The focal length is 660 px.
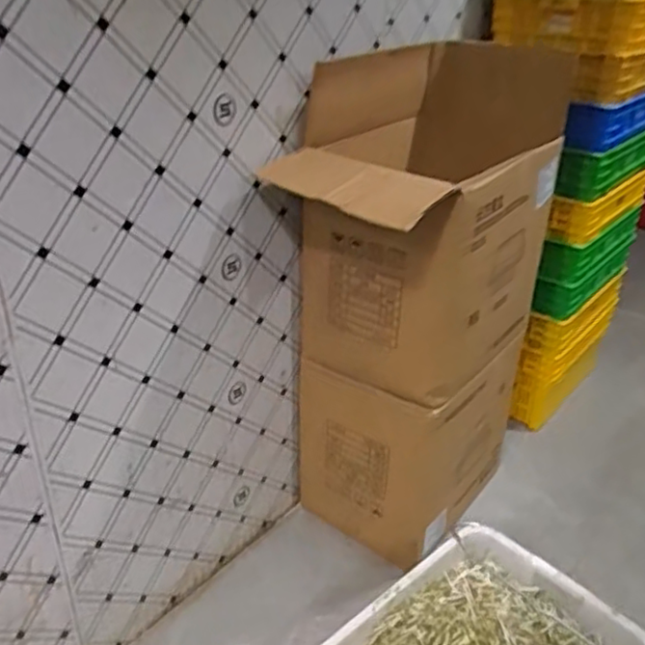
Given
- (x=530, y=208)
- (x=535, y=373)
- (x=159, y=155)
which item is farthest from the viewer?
(x=535, y=373)

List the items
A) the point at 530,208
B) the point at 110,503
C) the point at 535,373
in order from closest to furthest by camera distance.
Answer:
1. the point at 110,503
2. the point at 530,208
3. the point at 535,373

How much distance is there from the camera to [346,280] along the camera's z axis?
1464mm

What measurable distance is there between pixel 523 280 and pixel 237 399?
0.763 meters

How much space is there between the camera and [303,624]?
1.578 meters

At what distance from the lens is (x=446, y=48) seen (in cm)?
166.3

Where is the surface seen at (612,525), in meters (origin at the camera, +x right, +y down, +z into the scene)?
(0.853, 0.598, 1.960)

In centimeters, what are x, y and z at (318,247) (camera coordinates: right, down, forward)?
(-0.9, -17.6, 153.6)

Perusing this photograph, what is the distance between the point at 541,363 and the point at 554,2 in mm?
1065

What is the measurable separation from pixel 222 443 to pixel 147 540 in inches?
10.81

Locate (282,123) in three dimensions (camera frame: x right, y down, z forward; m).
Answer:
(-0.084, -0.422, 1.391)

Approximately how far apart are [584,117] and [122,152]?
3.924 feet

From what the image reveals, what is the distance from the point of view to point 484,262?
54.44 inches

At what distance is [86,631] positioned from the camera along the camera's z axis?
4.611ft

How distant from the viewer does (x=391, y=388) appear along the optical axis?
1.514m

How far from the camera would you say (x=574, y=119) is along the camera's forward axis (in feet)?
5.508

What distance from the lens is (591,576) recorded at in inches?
69.07

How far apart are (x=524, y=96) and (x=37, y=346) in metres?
1.264

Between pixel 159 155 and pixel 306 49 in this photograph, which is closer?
pixel 159 155

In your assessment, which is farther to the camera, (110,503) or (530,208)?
(530,208)

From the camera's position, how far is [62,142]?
1.001 metres

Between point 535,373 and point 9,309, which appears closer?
point 9,309

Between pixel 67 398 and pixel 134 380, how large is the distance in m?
0.145
